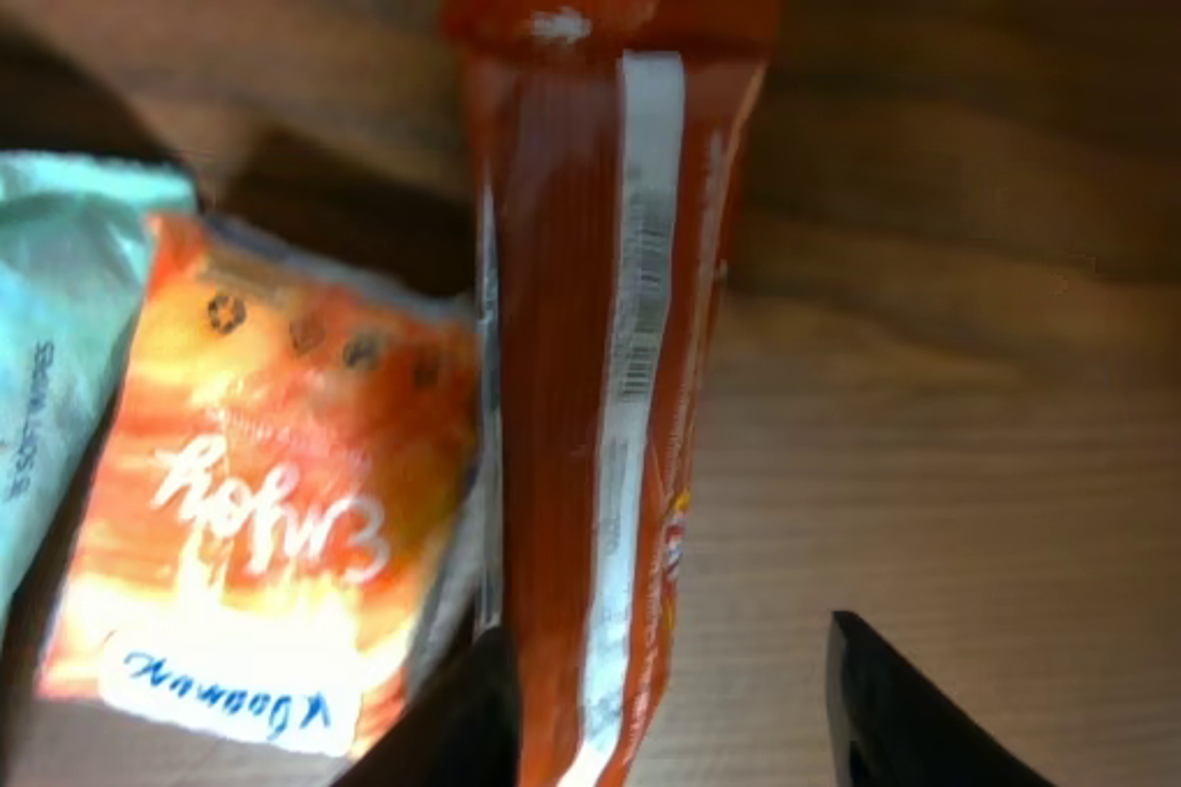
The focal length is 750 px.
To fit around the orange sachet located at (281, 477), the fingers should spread 1.8 in.
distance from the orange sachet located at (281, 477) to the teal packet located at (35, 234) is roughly 1.8 in
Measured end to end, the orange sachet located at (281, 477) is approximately 2.8 in.
